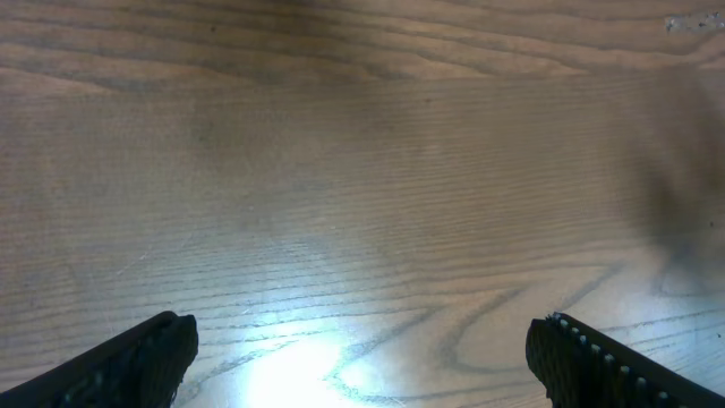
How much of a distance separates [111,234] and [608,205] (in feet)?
1.322

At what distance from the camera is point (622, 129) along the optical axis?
0.342m

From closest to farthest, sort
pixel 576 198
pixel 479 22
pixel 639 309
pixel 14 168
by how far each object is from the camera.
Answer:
pixel 14 168, pixel 479 22, pixel 576 198, pixel 639 309

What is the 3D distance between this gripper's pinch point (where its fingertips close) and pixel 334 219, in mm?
176

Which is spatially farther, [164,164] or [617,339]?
[617,339]

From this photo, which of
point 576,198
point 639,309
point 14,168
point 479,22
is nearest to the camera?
point 14,168

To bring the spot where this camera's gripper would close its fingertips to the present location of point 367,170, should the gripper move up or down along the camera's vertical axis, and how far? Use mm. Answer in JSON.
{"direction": "up", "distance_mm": 59}

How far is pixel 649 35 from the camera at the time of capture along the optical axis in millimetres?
348

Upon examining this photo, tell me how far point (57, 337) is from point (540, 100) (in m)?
0.391

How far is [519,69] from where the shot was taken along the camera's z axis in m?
0.307

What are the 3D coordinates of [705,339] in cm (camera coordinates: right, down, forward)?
(35.6, 14.1, 38.2)

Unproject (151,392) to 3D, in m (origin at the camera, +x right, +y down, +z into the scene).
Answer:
(-0.048, 0.042, 0.081)

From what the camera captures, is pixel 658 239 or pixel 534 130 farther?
pixel 658 239

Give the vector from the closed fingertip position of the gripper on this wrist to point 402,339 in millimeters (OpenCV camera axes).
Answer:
(30, 71, 192)

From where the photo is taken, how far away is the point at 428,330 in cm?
29.3

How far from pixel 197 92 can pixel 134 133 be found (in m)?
0.047

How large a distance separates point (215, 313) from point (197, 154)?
107 mm

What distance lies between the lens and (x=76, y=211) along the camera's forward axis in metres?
0.222

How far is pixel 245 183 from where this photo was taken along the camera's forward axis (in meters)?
0.250

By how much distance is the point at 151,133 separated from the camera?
232 mm

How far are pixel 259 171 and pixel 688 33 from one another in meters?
0.434

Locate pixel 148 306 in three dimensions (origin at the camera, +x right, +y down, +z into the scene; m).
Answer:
(-0.140, 0.066, 0.236)

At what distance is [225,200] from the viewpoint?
246 mm

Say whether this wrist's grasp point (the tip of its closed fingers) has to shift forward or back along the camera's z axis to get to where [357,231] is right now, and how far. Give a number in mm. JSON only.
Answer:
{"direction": "forward", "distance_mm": 178}

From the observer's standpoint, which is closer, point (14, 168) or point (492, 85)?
point (14, 168)

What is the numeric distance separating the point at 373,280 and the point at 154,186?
16.3 centimetres

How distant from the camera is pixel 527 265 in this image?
31.7cm
